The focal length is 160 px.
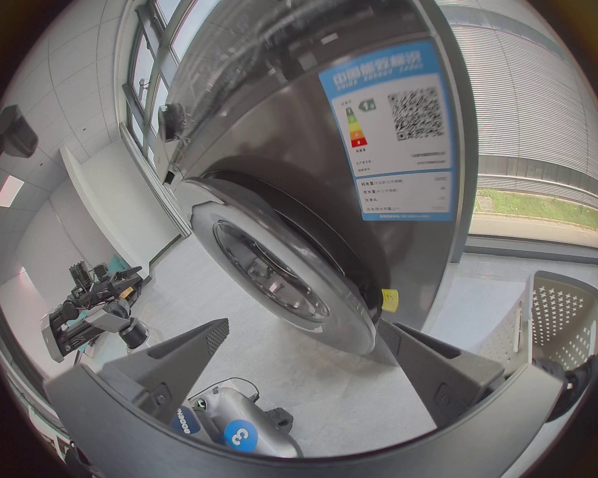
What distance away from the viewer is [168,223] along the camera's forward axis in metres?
2.890

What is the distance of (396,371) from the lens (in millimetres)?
398

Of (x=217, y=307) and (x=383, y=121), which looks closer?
(x=383, y=121)

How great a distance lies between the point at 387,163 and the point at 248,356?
0.885 meters

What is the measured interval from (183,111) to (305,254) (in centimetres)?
21.5

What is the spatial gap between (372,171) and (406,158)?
2.3 centimetres

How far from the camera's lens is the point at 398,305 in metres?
0.175

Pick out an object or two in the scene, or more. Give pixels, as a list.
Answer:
- wall (118, 212)

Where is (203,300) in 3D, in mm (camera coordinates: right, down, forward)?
(-771, 498, 1139)

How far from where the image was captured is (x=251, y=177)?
0.160m

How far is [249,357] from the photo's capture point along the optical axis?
647 mm

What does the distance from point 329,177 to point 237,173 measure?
0.351 feet

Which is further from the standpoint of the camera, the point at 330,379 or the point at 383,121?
the point at 330,379

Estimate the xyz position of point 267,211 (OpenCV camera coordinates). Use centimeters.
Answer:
(-2.6, -2.2, 12.9)

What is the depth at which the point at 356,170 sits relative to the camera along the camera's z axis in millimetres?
102

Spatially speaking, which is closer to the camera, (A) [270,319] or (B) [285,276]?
(B) [285,276]

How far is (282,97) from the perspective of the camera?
0.088 m

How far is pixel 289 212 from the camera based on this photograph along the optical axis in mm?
140
